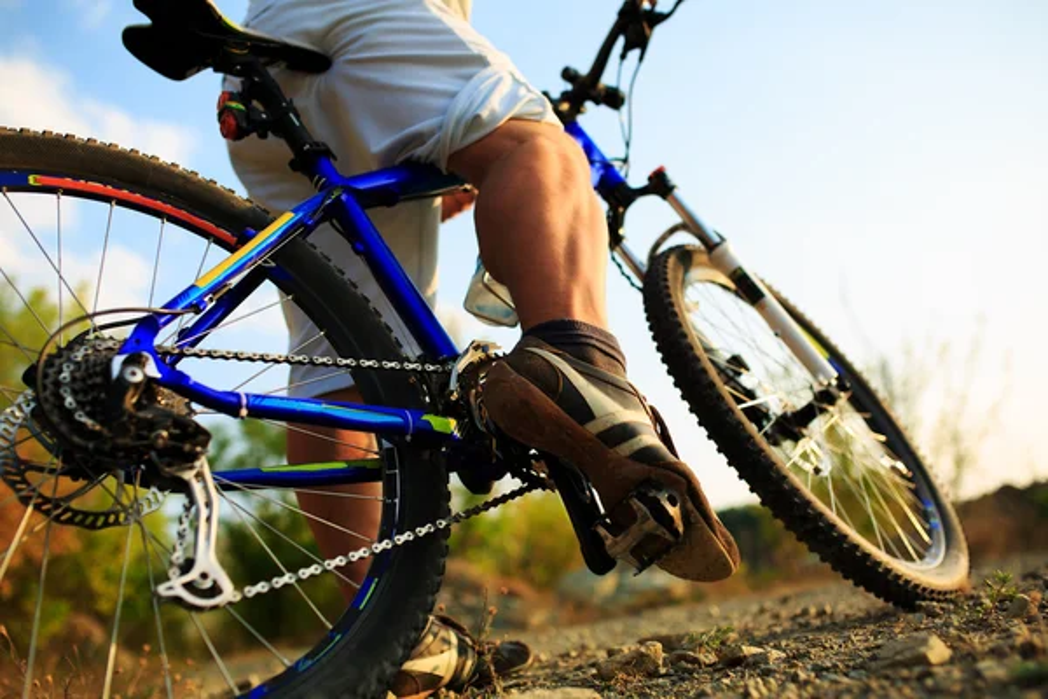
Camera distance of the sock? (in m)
~1.38 meters
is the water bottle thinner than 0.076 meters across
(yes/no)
yes
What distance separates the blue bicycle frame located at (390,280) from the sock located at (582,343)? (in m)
~0.28 meters
